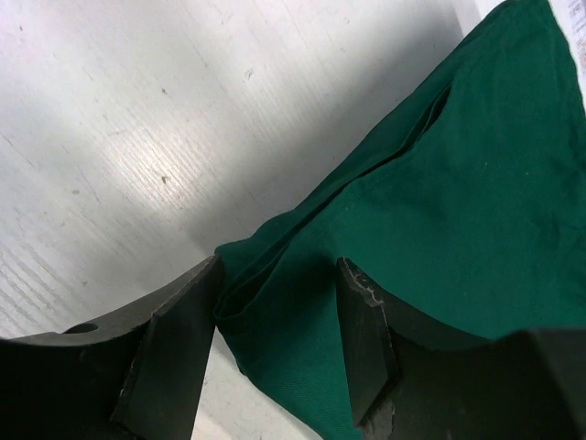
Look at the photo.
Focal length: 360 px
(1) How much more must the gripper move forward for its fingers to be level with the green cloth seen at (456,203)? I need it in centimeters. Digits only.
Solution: 6.7
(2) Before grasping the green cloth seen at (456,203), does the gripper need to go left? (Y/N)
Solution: N.
